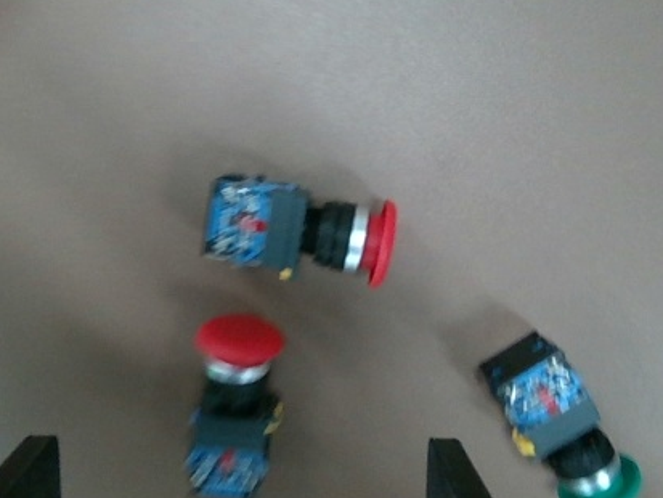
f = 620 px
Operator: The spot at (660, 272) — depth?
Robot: That's 11.8 in.
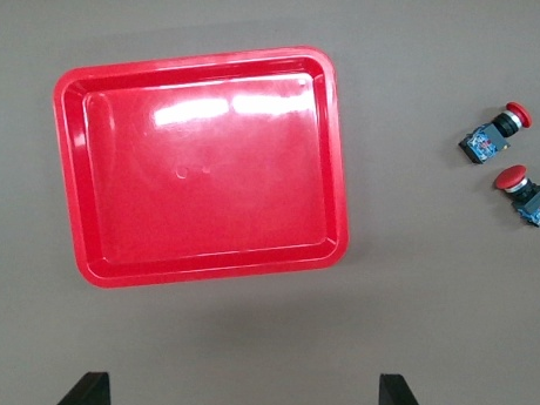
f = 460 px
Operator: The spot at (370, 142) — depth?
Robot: That's 22.3 in.
